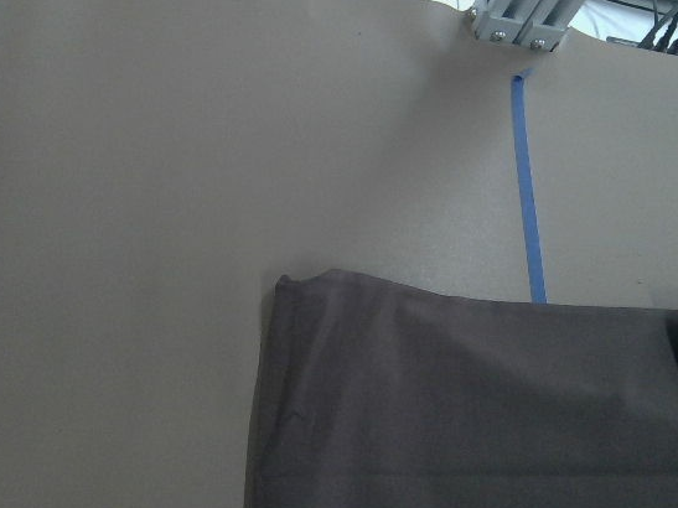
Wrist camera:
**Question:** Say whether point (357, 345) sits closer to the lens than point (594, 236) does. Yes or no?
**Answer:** yes

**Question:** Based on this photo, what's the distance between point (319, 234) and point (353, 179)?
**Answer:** 4.8 cm

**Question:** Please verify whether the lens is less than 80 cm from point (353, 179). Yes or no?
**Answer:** yes

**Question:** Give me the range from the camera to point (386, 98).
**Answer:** 40.6 cm

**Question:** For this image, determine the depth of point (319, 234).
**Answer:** 35.1 cm

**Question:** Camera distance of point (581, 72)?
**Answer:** 45.7 cm

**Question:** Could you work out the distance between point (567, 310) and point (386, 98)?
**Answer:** 18.6 cm

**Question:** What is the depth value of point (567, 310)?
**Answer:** 36.5 cm

